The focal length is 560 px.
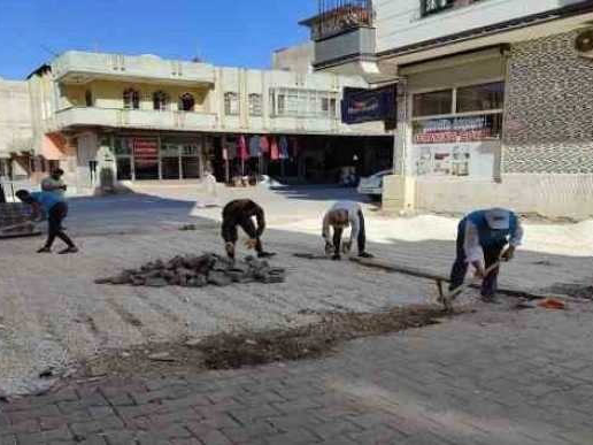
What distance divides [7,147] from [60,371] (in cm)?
4493

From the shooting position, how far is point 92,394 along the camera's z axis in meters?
3.49

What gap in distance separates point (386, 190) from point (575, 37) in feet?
21.4

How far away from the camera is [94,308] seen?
585 centimetres

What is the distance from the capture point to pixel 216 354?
4411 millimetres

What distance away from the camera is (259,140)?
3536cm

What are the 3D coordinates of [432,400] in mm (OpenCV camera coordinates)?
(853, 1118, 3522)

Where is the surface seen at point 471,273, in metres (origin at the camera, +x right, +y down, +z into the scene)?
(2.31, 0.67, 7.42)

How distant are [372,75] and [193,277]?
11436 millimetres

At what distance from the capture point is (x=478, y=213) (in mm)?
5826

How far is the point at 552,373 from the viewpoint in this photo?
13.2 ft

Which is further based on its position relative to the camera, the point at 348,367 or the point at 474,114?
the point at 474,114

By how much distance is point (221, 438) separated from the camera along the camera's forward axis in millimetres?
2973

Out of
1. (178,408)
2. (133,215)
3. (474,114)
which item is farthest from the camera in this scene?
(133,215)

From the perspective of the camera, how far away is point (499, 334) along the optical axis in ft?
16.4

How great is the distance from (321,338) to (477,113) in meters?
11.3

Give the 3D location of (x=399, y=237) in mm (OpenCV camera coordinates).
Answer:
(2264, 329, 12357)

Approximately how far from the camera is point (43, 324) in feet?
17.0

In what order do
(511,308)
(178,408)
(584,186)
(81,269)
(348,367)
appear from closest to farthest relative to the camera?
(178,408)
(348,367)
(511,308)
(81,269)
(584,186)

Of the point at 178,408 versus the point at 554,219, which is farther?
the point at 554,219

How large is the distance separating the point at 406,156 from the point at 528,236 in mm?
5747

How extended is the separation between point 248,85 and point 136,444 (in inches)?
1335

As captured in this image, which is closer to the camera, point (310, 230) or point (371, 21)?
point (310, 230)
